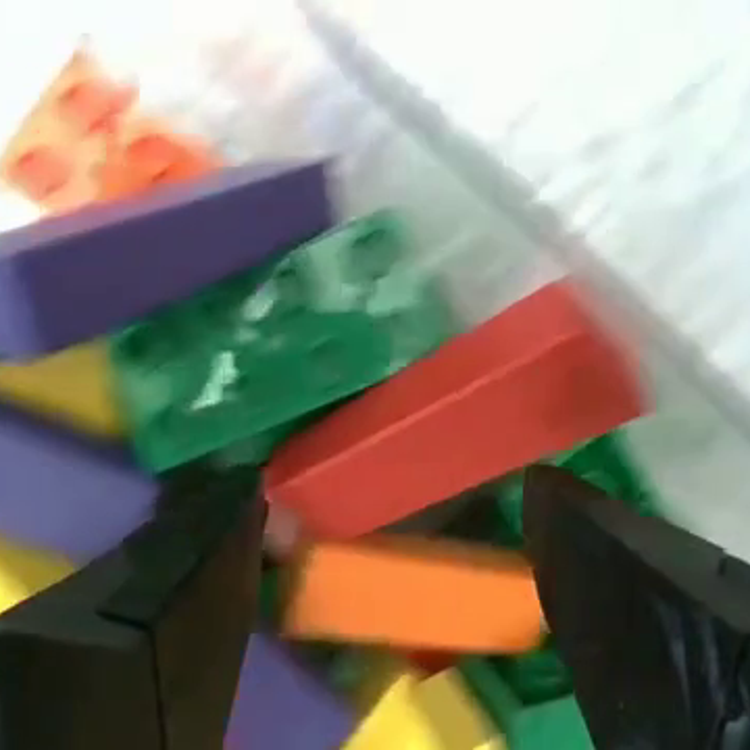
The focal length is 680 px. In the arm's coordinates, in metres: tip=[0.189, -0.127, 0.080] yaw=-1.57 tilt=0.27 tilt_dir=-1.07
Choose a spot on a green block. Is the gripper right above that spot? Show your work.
Green block: at (298, 332)
Going straight down, the gripper lands at: (327, 444)
Offset right in the image ≈ -0.004 m
Offset up in the image ≈ 0.023 m
Image right, in the arm's axes = (cos(yaw), sin(yaw)) = (cos(-1.57), sin(-1.57)) = (0.001, -1.000)
Image up, in the arm's axes = (-sin(yaw), cos(yaw)) = (1.000, 0.001)
Move = offset right × image right + offset up × image up = -0.004 × (0.001, -1.000) + 0.023 × (1.000, 0.001) = (0.023, 0.004) m
Target = tip + move = (0.189, -0.127) + (0.023, 0.004) = (0.212, -0.123) m
Distance to move = √(0.023² + 0.004²) = 0.023 m
Lined up (within 0.02 m)? 0.023 ≥ 0.02, so no
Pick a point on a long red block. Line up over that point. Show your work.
Long red block: at (526, 386)
Going straight down, the gripper lands at: (327, 444)
Offset right in the image ≈ 0.031 m
Offset up in the image ≈ 0.015 m
Image right, in the arm's axes = (cos(yaw), sin(yaw)) = (cos(-1.57), sin(-1.57)) = (0.001, -1.000)
Image up, in the arm's axes = (-sin(yaw), cos(yaw)) = (1.000, 0.001)
Move = offset right × image right + offset up × image up = 0.031 × (0.001, -1.000) + 0.015 × (1.000, 0.001) = (0.015, -0.031) m
Target = tip + move = (0.189, -0.127) + (0.015, -0.031) = (0.204, -0.158) m
Distance to move = √(0.015² + (-0.031)²) = 0.034 m
Lined up already (within 0.02 m)? 0.034 ≥ 0.02, so no
